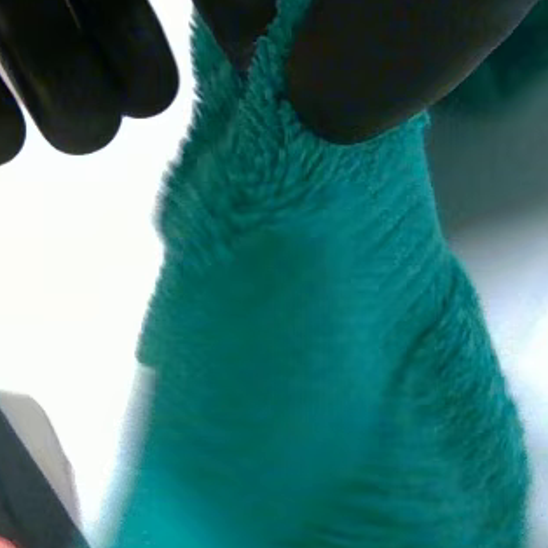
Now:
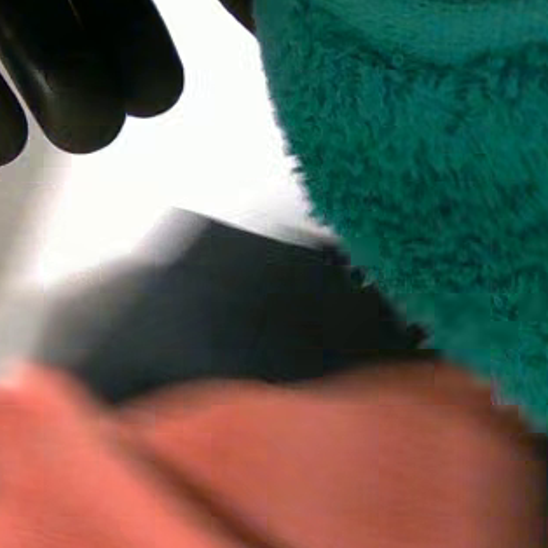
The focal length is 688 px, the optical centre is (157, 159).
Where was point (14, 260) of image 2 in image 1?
out of view
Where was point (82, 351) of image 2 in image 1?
out of view
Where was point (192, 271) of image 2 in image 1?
out of view
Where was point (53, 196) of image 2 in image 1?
out of view
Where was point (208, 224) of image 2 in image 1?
out of view
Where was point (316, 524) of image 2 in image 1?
out of view
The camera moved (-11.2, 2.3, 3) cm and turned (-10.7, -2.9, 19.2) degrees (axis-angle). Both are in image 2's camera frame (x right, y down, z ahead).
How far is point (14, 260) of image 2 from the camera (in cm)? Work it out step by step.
Match in image 1: out of view, so can't triangulate
Depth by eye ≈ 60.7 cm
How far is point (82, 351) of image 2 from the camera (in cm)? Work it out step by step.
Match in image 1: out of view, so can't triangulate
Depth by eye ≈ 33.3 cm
